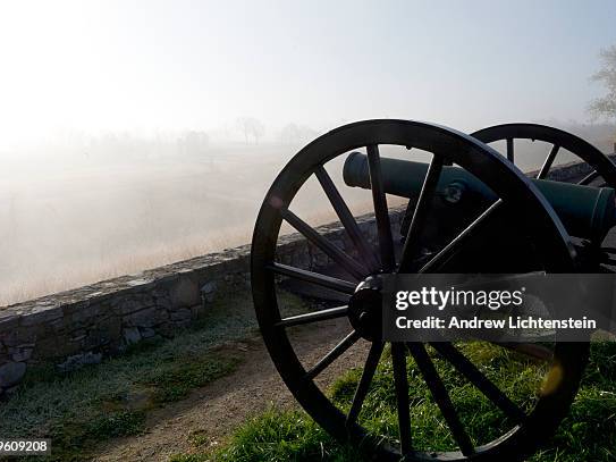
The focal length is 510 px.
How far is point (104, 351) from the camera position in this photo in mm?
4484

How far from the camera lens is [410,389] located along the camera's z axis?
3.11 metres

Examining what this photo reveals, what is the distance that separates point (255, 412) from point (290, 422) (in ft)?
1.95

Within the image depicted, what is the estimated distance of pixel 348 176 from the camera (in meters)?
3.00

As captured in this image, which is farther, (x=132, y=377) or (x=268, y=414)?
(x=132, y=377)

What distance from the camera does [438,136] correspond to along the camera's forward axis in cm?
202

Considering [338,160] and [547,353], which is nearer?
[547,353]

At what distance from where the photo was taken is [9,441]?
330 cm

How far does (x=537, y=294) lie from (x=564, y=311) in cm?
18

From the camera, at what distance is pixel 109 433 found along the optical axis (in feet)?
11.0

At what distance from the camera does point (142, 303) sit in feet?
15.5

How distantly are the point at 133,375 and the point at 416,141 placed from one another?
3168mm

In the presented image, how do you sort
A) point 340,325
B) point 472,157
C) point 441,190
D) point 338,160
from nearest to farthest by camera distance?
point 472,157
point 441,190
point 340,325
point 338,160

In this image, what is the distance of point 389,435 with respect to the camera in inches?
102

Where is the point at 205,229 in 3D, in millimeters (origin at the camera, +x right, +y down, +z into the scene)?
(-6099, -70, 30636)

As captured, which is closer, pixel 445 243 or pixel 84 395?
pixel 445 243

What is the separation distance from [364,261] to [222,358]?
2369 mm

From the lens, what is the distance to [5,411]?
3667 millimetres

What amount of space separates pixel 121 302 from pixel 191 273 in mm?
779

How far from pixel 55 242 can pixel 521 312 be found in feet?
91.4

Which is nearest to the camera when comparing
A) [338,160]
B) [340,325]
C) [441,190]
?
[441,190]

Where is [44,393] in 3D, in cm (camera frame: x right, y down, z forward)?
(-197, 122, 387)

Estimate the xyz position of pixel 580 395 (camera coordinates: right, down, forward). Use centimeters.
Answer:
(148, 89, 273)
